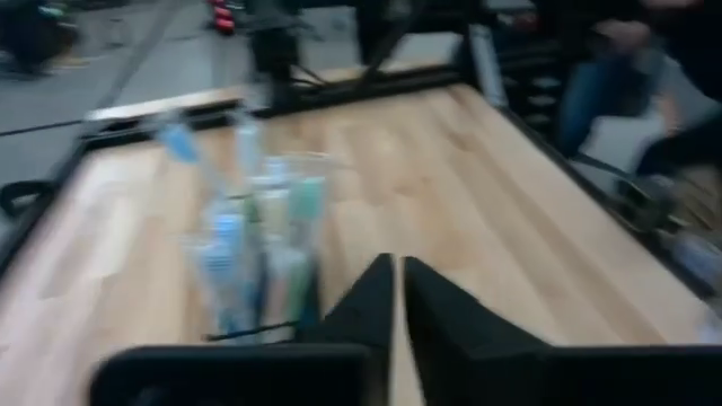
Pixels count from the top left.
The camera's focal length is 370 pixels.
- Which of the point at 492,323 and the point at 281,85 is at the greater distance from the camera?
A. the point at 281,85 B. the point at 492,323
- A.
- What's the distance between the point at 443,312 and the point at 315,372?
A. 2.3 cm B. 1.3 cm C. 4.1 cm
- C.
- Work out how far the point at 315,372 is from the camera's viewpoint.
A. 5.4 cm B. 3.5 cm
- B.
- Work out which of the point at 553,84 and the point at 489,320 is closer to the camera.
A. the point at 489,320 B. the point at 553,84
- A.
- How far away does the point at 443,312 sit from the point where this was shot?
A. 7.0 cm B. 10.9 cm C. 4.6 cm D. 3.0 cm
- A.
